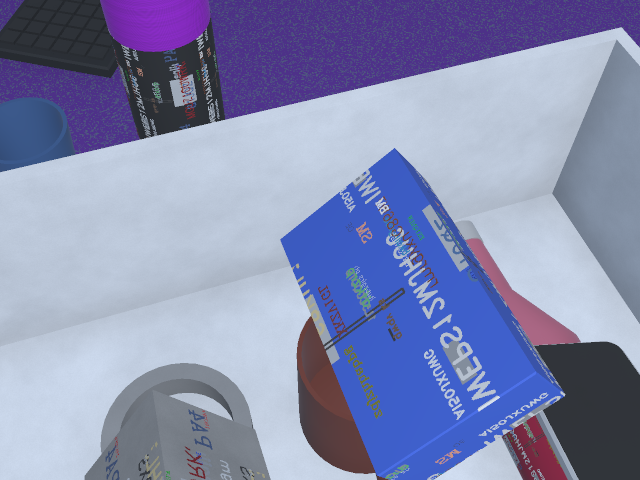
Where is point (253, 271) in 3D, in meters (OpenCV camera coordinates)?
(-0.053, 0.025, 0.580)

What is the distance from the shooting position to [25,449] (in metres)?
0.502

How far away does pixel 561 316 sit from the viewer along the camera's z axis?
0.566 meters

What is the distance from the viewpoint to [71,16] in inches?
29.57

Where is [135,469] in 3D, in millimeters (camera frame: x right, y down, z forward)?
(-95, 119, 378)

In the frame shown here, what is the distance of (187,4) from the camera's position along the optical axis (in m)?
0.503

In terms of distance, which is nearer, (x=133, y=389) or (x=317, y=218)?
(x=317, y=218)

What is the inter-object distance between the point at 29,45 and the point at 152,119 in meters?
0.234

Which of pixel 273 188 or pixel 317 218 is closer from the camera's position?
pixel 317 218

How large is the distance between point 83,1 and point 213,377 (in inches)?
18.39

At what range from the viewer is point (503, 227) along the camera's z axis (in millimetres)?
615

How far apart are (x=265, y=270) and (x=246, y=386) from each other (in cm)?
9.9

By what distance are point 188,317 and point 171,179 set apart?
13.9cm

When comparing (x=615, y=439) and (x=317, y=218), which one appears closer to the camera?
(x=615, y=439)

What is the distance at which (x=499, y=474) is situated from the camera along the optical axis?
0.495m

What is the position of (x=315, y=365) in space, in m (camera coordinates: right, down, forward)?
(-0.003, 0.089, 0.518)

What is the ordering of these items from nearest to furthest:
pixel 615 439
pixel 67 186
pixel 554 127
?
pixel 615 439
pixel 67 186
pixel 554 127

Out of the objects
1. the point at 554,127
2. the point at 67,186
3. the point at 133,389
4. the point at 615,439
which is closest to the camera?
the point at 615,439

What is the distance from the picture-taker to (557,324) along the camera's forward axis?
0.486 m

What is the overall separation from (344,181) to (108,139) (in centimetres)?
26.4

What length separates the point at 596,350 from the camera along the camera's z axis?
46.1cm

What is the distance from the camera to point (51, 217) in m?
0.457

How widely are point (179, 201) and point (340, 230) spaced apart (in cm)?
11.9
